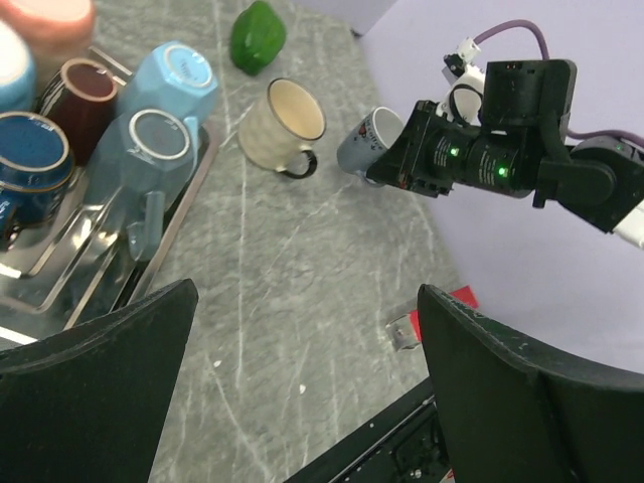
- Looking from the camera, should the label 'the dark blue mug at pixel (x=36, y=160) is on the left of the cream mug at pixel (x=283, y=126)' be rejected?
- No.
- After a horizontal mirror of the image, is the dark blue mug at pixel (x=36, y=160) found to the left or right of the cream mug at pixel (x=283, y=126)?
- Right.
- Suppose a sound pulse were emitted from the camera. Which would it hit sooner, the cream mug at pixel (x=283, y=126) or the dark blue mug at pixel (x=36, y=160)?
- The dark blue mug.
